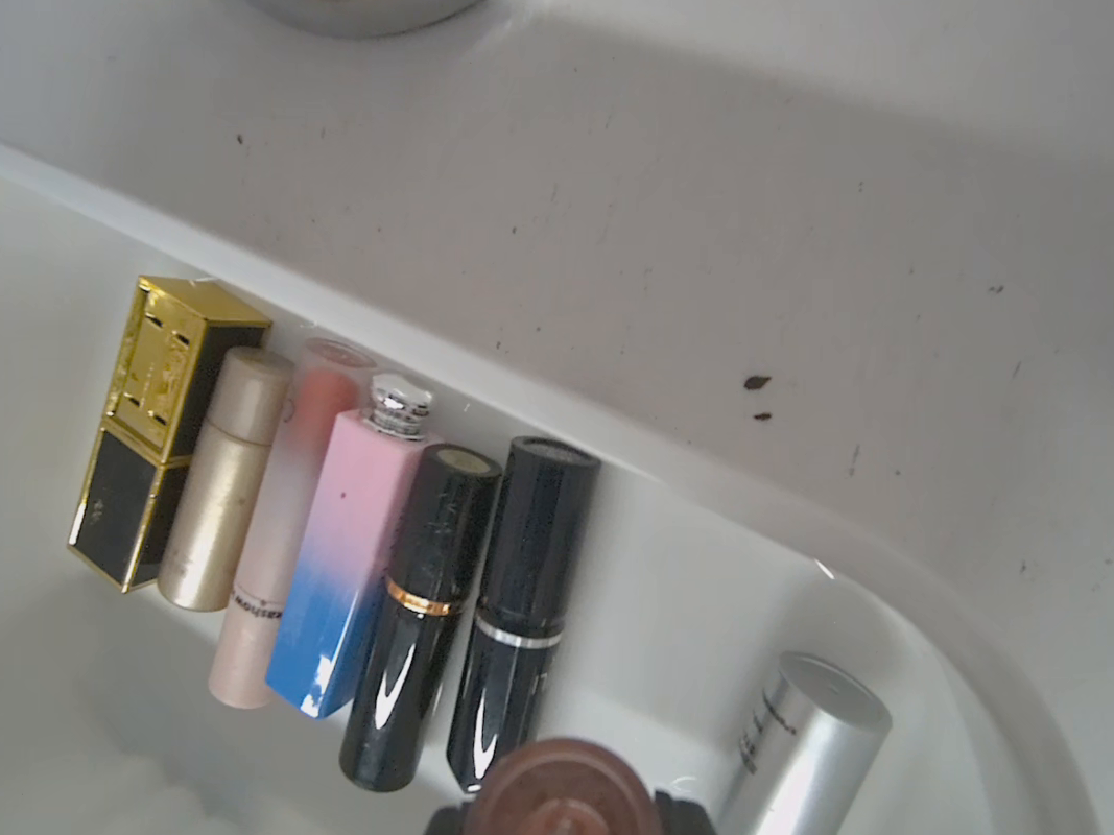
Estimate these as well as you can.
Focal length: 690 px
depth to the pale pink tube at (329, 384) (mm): 171
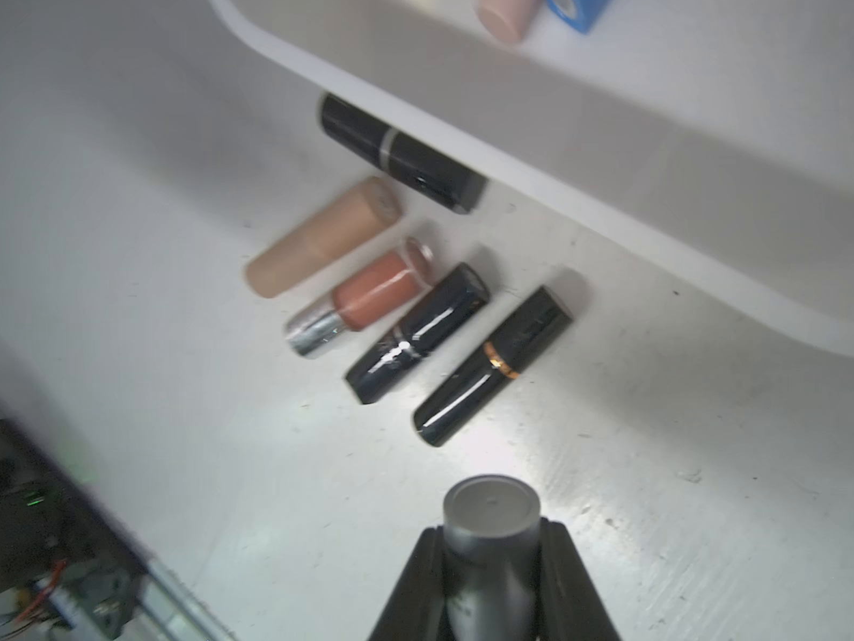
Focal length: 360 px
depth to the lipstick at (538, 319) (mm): 134
